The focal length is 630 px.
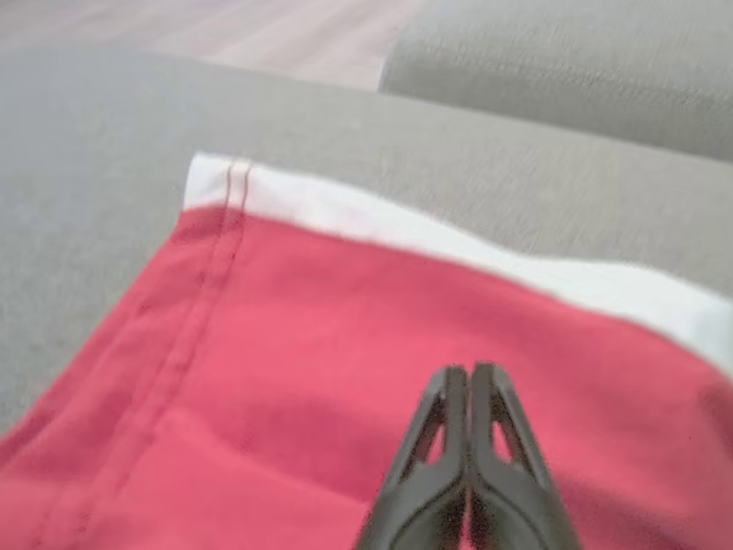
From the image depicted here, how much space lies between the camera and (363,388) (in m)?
0.135

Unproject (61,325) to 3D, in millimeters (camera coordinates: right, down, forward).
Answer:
(-112, 19, 253)

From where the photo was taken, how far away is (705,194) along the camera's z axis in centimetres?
28.1

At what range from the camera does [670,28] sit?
0.485 metres

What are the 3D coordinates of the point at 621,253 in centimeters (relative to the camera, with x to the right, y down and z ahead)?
(10.4, -0.8, 24.7)

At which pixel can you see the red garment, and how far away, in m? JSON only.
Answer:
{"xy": [281, 431], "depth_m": 0.134}

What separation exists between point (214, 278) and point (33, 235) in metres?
0.179

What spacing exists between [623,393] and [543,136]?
235 millimetres

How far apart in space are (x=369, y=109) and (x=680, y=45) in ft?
0.920

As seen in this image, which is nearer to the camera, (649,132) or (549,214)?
(549,214)

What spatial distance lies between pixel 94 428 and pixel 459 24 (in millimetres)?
510

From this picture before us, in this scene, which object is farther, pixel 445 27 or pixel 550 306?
pixel 445 27

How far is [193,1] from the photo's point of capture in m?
1.658

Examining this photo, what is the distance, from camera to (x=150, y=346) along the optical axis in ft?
0.489

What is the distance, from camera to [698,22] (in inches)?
19.09

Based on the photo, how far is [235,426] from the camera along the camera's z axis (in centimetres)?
13.7

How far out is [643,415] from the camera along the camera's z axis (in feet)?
0.396
